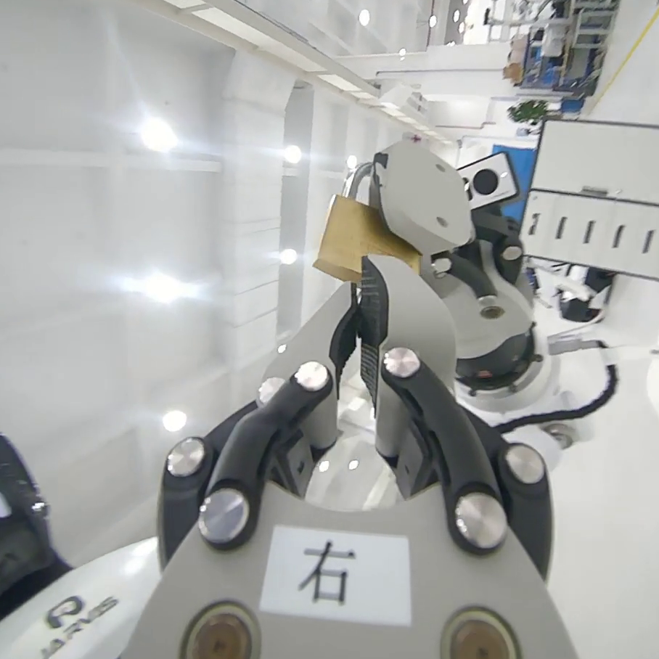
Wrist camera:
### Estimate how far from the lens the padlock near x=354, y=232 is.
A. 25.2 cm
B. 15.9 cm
B. 15.9 cm

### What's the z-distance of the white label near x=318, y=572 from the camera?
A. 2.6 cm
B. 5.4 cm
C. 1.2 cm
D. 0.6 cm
B. 5.4 cm

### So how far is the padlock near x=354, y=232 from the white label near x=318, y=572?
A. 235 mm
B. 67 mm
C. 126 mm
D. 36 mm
C. 126 mm

